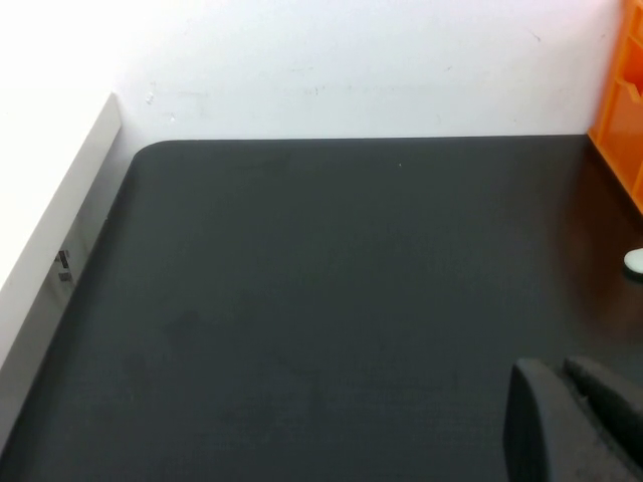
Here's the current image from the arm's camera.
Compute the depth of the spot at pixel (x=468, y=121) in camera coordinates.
531 millimetres.
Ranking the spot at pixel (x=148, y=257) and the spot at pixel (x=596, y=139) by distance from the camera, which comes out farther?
The spot at pixel (x=596, y=139).
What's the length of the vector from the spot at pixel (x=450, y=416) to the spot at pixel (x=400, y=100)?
294 millimetres.
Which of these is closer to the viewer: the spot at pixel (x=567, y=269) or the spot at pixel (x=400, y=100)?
The spot at pixel (x=567, y=269).
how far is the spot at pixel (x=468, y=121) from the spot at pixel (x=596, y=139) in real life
106 millimetres.
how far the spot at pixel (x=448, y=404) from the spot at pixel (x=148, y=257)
223 millimetres.
